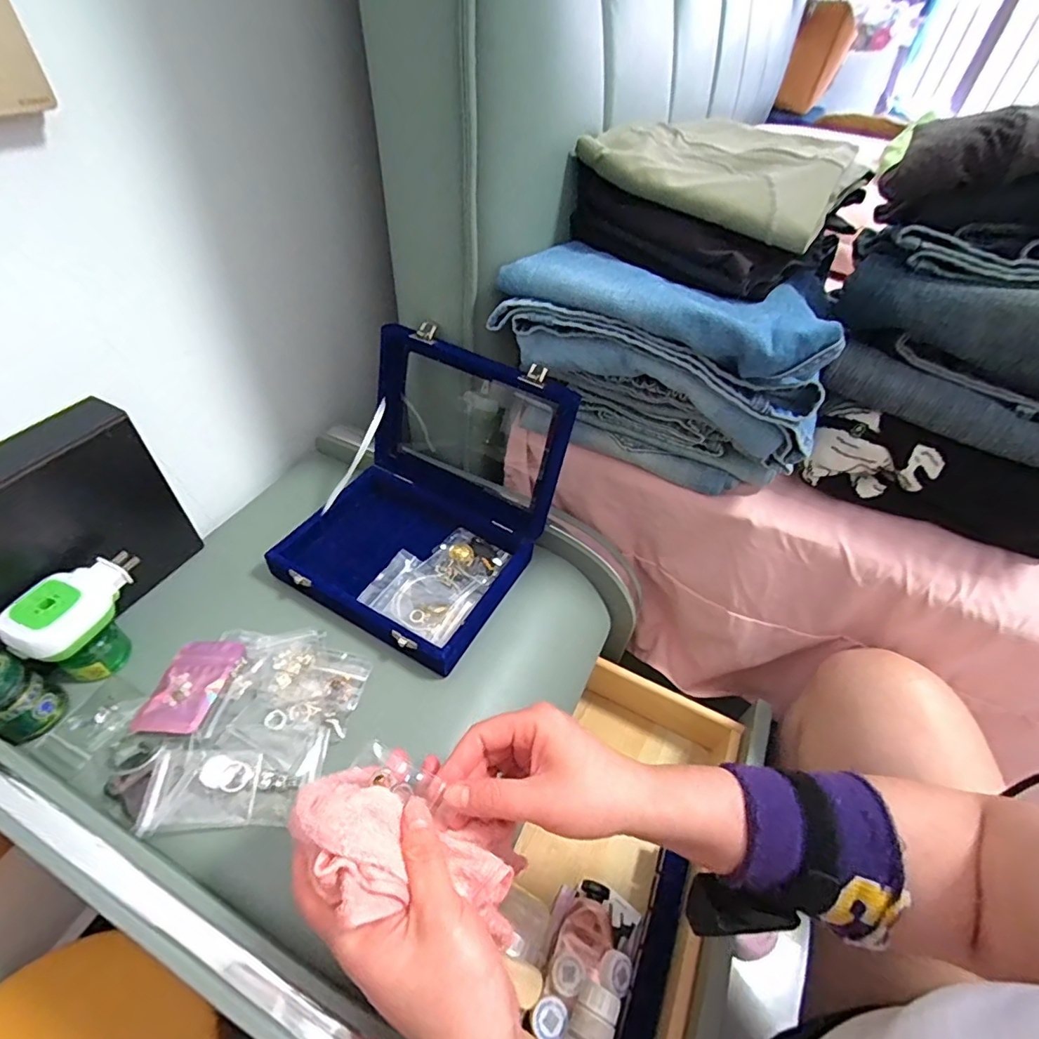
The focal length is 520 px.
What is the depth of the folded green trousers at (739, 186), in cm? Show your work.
Endpoints: (578, 138), (823, 224)
Physical size ≈ 23.4 cm
Size in the image = √((823 − 578)² + (224 − 138)²) = 260 px
Distance from the camera = focal length × physical size / size in the image = 520 × 23.4 / 260 = 46.8 cm
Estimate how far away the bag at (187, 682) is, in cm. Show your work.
Endpoints: (131, 732), (243, 644)
Physical size ≈ 11.4 cm
Size in the image = √((243 − 131)² + (732 − 644)²) = 142 px
Distance from the camera = focal length × physical size / size in the image = 520 × 11.4 / 142 = 41.7 cm
